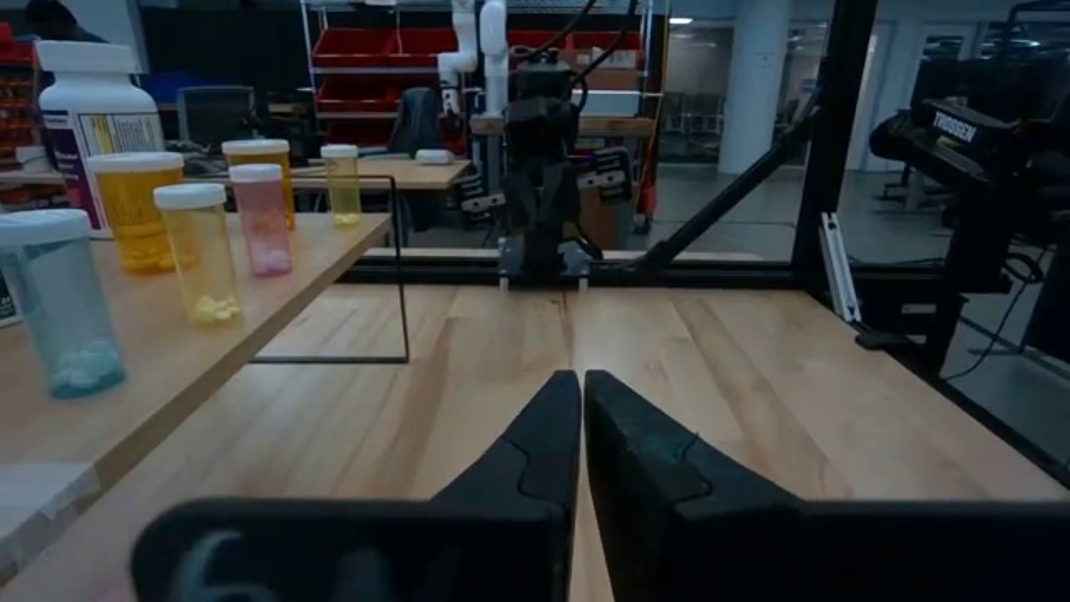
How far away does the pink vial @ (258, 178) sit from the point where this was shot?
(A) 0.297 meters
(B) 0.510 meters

(A)

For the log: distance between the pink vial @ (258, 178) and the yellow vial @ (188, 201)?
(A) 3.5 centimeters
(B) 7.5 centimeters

(B)

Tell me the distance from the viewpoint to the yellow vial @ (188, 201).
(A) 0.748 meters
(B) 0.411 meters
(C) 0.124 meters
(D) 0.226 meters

(D)

